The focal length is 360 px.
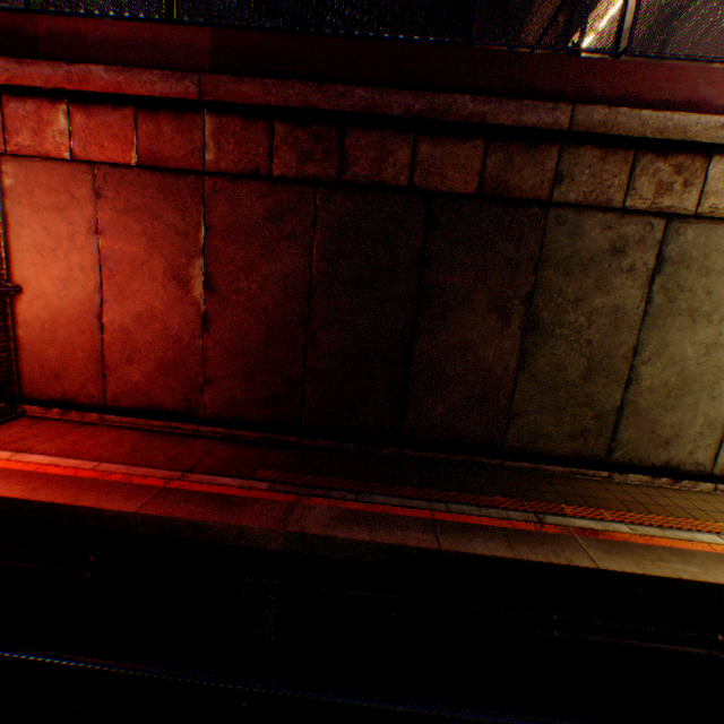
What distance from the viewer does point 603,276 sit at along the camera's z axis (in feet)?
21.0

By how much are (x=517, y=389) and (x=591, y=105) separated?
4955 millimetres

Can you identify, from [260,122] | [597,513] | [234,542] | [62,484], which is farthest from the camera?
[260,122]

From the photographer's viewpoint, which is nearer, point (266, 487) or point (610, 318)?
point (266, 487)

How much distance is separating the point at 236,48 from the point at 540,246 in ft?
20.4

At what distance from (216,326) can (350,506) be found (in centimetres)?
417

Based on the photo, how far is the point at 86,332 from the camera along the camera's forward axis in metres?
7.12

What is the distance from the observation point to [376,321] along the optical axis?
22.3 feet

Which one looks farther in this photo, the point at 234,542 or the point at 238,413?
the point at 238,413

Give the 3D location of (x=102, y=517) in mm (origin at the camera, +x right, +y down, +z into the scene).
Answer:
(-3460, 2073, 4824)

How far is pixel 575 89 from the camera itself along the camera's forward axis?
601cm

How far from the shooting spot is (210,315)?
6.92 meters

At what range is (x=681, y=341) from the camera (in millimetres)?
6559

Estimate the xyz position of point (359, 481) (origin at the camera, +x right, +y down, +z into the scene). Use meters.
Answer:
(-0.05, 1.98, 6.01)

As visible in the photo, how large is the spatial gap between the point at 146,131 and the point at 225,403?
5.03m

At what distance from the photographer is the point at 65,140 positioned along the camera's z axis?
21.0 feet

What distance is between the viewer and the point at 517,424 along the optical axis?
7027 millimetres

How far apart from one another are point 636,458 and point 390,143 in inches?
293

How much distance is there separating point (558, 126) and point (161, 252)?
717cm

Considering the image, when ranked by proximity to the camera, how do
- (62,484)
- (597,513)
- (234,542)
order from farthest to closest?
1. (597,513)
2. (62,484)
3. (234,542)

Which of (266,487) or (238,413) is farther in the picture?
(238,413)

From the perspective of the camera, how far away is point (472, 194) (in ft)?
20.4

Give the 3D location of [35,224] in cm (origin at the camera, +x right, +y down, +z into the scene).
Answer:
(-609, -256, 675)
